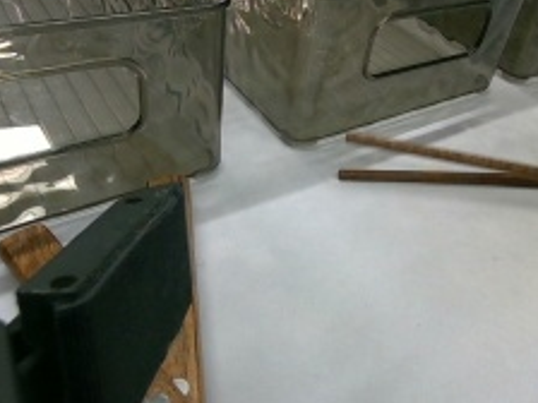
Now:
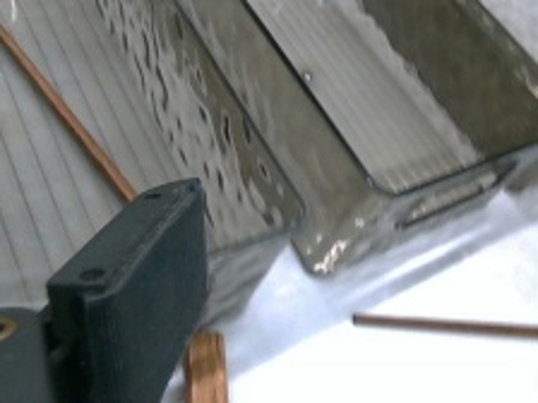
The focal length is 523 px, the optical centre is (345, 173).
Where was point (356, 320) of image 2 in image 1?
[342, 176]
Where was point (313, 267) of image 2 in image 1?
[292, 137]
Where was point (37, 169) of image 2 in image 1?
[17, 85]
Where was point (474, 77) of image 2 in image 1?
out of view
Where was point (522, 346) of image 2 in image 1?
out of view
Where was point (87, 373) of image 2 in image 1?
on the gripper
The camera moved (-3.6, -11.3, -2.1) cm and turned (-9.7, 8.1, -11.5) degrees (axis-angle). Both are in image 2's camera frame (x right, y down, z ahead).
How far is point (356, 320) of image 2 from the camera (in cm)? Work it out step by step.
Match in image 1: (342, 176)
Lens distortion: small
Corrected for the turn = (342, 176) rotated by (9.7, -8.1, 11.5) degrees = (276, 78)
Disparity in y = 78 − 320 = -242 px
Pixels from centre = 78 − 173 = -95 px
Depth = (focal length × move down − pixels from centre × move ahead) / disparity = (523 × (-11.3) − (-95) × (-2.1)) / (-242) = (-5909.9 − 199.5) / (-242) = -6109.4 / (-242) = 25.2 cm
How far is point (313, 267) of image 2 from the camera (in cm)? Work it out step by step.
Match in image 1: (292, 137)
Lens distortion: small
Corrected for the turn = (292, 137) rotated by (9.7, -8.1, 11.5) degrees = (231, 26)
Disparity in y = 26 − 267 = -241 px
Pixels from centre = 26 − 173 = -147 px
Depth = (focal length × move down − pixels from centre × move ahead) / disparity = (523 × (-11.3) − (-147) × (-2.1)) / (-241) = (-5909.9 − 308.7) / (-241) = -6218.6 / (-241) = 25.8 cm
